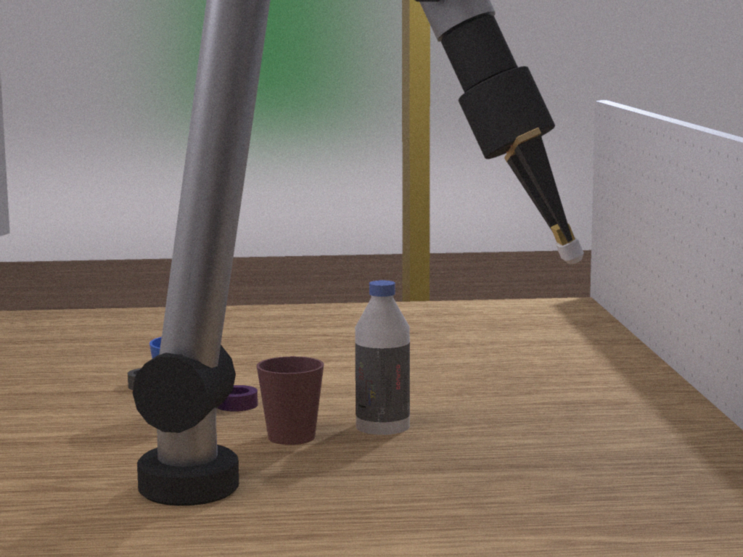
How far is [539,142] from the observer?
122.4 cm

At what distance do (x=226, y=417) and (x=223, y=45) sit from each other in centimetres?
54.0

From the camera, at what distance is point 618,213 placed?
2125 millimetres

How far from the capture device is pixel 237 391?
171.2 cm

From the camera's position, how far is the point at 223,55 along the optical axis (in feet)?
4.186

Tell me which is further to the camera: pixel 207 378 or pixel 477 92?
pixel 207 378

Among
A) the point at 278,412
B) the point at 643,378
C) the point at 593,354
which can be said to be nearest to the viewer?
the point at 278,412

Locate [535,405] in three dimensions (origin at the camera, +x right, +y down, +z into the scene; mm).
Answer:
(204, 157, 1693)

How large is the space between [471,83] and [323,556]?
0.453 m

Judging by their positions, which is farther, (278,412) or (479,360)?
(479,360)

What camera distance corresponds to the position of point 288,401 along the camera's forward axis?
5.011ft

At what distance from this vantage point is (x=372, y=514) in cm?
133.2

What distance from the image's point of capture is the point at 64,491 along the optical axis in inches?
55.17

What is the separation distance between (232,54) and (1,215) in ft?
19.252

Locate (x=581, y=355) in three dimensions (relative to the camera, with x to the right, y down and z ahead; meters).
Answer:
(0.298, 0.108, 1.932)

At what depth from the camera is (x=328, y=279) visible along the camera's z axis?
5.744 m

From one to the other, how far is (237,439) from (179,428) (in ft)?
0.741
